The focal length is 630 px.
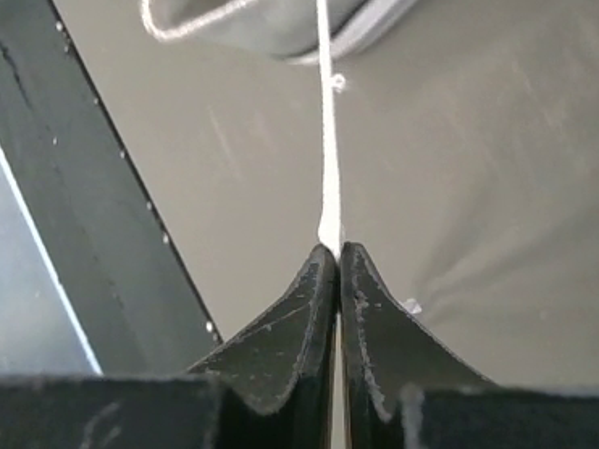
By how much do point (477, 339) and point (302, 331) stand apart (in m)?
0.161

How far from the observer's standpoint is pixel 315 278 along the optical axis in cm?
12.0

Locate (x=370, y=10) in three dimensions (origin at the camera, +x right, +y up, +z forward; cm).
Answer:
(2.4, 7.3, 21.1)

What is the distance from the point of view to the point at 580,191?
7.88 inches

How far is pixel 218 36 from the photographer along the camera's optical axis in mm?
206

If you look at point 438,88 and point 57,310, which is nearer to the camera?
point 438,88

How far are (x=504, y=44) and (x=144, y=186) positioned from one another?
0.226 meters

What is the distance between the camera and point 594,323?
0.678ft

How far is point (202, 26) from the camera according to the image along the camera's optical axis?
0.659ft

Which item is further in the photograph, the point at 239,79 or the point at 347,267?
the point at 239,79

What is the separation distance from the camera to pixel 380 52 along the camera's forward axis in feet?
0.788

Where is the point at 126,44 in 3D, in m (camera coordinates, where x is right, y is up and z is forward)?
(-0.094, 0.098, 0.347)

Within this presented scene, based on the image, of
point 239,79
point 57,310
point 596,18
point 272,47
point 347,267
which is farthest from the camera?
point 57,310

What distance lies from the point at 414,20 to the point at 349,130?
0.174ft

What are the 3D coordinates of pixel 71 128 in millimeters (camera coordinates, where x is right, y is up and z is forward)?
(-139, 59, 396)

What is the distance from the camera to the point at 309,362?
0.084 m

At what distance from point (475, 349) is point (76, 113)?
0.904 ft

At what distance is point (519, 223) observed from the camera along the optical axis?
8.56 inches

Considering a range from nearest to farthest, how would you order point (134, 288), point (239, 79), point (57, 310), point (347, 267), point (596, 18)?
point (347, 267) → point (596, 18) → point (239, 79) → point (134, 288) → point (57, 310)

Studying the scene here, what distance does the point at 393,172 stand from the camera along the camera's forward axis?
0.248 metres

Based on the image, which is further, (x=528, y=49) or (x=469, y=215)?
(x=469, y=215)

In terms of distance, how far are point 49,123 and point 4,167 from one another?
74 millimetres

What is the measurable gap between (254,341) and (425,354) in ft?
0.080
